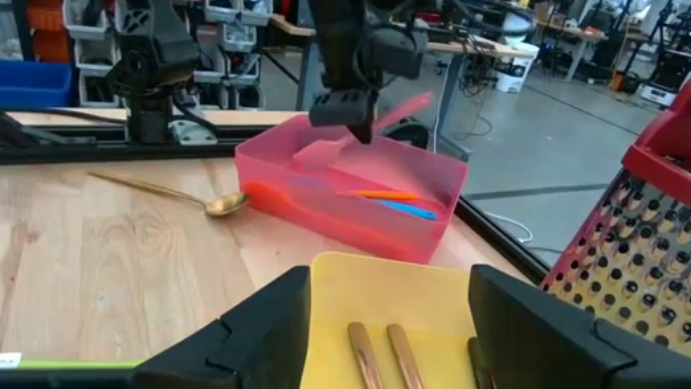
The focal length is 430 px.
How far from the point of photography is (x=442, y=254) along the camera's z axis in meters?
0.501

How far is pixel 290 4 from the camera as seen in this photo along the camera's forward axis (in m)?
2.056

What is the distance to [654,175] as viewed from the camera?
0.881ft

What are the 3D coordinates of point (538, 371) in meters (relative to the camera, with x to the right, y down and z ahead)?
(0.034, 0.031, 0.073)

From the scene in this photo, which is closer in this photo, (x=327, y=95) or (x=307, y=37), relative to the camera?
(x=327, y=95)

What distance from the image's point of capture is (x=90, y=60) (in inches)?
72.57

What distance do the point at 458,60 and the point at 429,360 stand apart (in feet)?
9.142

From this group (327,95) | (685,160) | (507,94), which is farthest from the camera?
(507,94)

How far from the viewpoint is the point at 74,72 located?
1.893 metres

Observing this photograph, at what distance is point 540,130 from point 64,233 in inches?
162.12

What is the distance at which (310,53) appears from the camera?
2.441 metres

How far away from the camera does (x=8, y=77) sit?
1.955m

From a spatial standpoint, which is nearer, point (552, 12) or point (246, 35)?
point (246, 35)

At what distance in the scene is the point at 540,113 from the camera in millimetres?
4395

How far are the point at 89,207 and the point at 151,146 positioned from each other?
0.136m

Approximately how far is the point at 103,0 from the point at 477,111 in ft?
10.430

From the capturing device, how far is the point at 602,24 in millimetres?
5055

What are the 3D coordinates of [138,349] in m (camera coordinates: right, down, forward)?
(-0.157, 0.118, 0.319)

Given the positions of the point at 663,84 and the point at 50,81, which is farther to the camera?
the point at 663,84

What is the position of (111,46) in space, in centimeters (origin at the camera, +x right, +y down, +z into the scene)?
(-99.6, -62.8, 183.3)

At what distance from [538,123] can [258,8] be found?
10.076ft

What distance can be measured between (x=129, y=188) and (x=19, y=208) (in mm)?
107

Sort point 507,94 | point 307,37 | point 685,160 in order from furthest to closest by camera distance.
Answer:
point 507,94
point 307,37
point 685,160
